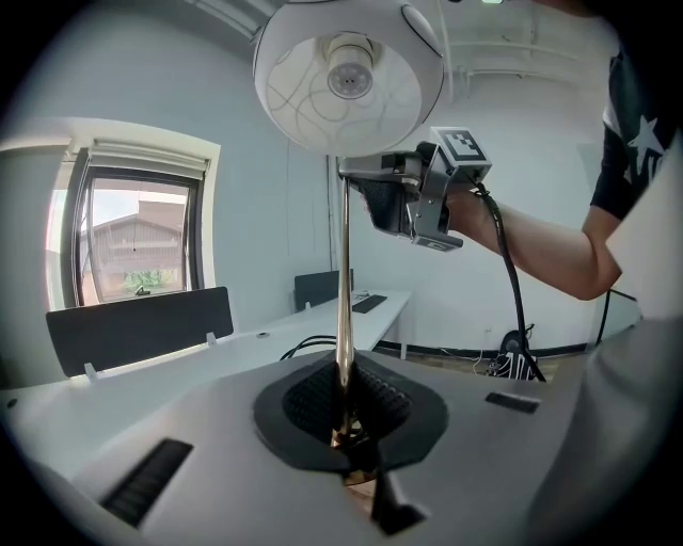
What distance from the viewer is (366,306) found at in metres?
1.09

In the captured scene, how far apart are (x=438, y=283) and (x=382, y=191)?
154.5 cm

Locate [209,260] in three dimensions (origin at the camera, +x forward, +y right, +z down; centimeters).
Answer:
(67.6, -66.2, -5.9)

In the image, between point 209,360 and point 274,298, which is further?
point 274,298

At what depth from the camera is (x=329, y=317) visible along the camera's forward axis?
936 millimetres

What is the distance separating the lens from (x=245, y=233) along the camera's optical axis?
0.82m

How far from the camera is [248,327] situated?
80.6 cm

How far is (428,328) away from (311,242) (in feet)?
4.74

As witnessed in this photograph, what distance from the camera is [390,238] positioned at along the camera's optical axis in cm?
158.6

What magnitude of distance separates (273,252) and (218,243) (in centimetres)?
35.5

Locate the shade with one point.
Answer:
(348, 76)

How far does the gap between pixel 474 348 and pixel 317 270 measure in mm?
1793

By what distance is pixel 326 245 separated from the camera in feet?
4.87

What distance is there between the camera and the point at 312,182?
1.30 metres

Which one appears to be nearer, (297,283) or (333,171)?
(297,283)

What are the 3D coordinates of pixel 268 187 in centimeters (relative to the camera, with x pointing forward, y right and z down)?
(92.8, -47.7, -55.9)

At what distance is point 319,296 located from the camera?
3.934 ft

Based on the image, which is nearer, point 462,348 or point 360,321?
point 360,321

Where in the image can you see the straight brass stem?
[344,278]
